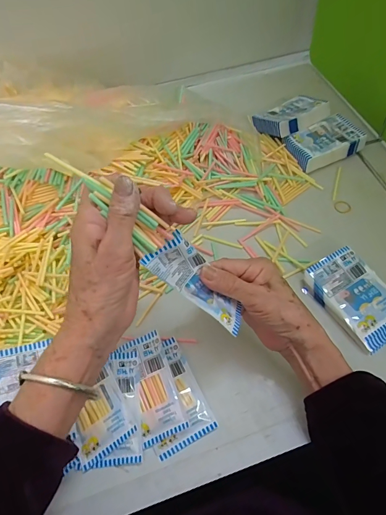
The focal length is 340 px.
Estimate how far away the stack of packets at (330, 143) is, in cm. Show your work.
Endpoints: (297, 163), (364, 131)
Actual span ≈ 11.4 cm
Apparent span = √((364 - 297)² + (163 - 131)²) = 74 px
Depth = focal length × actual span / apparent span = 340 × 11.4 / 74 = 52.4 cm
